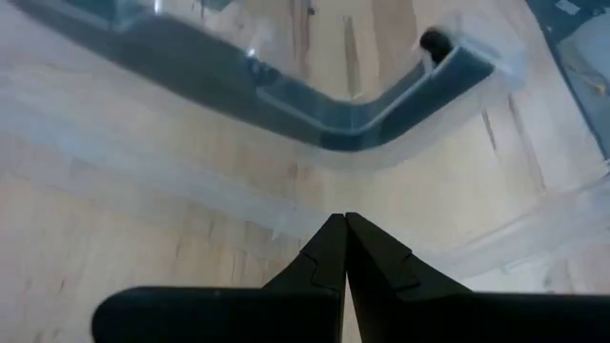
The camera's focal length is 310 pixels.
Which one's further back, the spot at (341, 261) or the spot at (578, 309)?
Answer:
The farther one is the spot at (341, 261).
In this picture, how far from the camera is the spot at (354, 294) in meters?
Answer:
0.09 m from the camera.
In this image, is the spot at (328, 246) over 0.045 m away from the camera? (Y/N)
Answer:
Y
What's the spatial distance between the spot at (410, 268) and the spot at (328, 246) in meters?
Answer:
Around 0.02 m, point to point.
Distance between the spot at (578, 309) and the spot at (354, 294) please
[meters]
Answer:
Roughly 0.06 m.
